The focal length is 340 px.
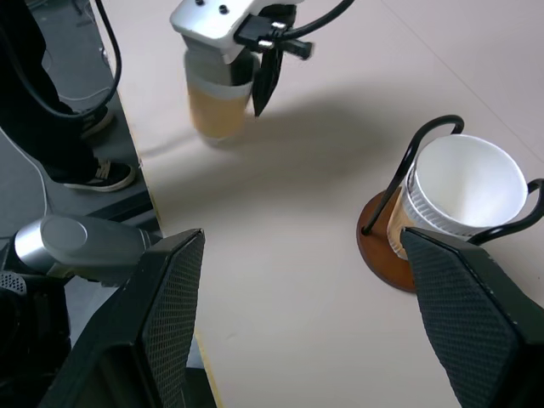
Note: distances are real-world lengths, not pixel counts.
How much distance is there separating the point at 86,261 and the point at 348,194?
1.050 feet

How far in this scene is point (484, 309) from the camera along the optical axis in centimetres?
6.6

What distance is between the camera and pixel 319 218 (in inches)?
13.15

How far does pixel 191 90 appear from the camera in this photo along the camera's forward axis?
0.30 metres

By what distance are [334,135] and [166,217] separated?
7.99 inches

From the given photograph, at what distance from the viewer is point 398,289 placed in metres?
0.30

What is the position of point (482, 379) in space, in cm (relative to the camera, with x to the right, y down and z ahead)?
(4.3, 3.5, 6.6)

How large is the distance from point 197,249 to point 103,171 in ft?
4.10

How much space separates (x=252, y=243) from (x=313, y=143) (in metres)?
0.13

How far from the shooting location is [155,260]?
0.08 meters

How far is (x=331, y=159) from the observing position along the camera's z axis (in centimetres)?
36.3

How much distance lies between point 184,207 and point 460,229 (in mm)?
248

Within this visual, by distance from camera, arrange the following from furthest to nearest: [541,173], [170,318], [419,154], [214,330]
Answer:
[541,173] → [214,330] → [419,154] → [170,318]

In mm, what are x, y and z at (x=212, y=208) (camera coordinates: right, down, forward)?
(-55, 5, 344)

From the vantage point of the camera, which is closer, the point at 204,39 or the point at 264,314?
the point at 204,39

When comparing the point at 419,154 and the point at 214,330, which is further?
the point at 214,330

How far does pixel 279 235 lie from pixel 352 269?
76 mm

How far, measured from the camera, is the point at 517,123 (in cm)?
37.9

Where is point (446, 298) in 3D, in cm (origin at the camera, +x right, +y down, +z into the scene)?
(4.3, 2.3, 7.9)

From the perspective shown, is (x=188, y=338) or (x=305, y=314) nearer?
(x=188, y=338)

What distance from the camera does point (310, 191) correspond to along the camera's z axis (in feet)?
1.14

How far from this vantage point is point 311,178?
35.4cm

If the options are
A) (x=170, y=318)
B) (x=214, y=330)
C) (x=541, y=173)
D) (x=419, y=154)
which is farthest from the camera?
(x=541, y=173)
